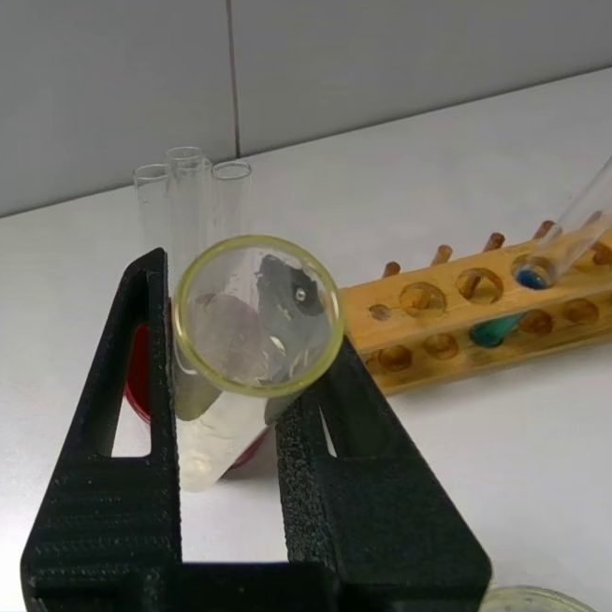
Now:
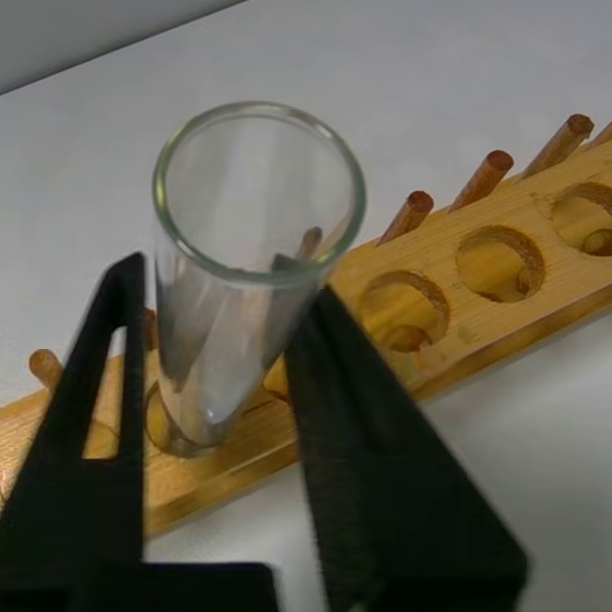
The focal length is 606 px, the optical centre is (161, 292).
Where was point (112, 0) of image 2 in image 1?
[437, 81]
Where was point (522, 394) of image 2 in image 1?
out of view
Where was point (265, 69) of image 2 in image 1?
[530, 133]
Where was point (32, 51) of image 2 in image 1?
[379, 106]
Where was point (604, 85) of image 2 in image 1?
out of view
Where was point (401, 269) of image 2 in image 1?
out of view
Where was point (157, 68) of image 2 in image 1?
[456, 125]
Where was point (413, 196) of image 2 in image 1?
out of view
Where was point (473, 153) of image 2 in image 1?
out of view
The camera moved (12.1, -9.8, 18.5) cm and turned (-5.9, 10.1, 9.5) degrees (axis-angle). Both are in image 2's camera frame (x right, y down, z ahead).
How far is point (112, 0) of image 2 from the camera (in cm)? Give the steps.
Match in image 1: (437, 81)
Lens distortion: small
With the camera's turn undone = (437, 81) rotated by (5.9, -10.1, -9.5) degrees = (284, -11)
Parallax in x = 284 - 112 = 172 px
Pixels from centre = 284 - 161 = 123 px
Depth = (focal length * move right - pixels from centre * move ahead) / parallax = (606 * 12.1 - 123 * 18.5) / 172 = (7332.6 - 2275.5) / 172 = 5057.1 / 172 = 29.4 cm
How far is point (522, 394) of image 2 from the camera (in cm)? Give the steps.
Match in image 1: out of view, so can't triangulate
Depth ~ 22.8 cm
